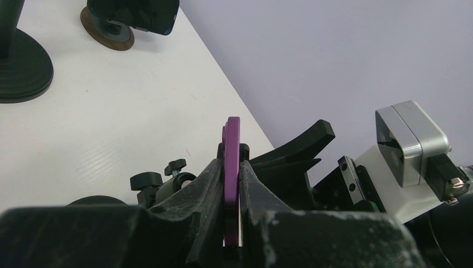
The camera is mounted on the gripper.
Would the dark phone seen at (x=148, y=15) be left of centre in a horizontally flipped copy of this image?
No.
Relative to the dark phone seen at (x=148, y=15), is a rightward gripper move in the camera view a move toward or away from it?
Away from.
